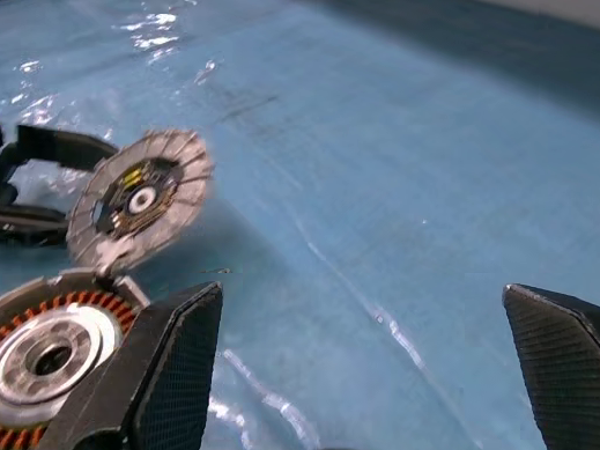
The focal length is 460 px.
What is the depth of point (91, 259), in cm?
23.2
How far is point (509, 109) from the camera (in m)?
0.361
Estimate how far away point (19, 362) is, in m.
0.198
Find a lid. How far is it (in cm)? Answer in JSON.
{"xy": [146, 191], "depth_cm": 25.0}
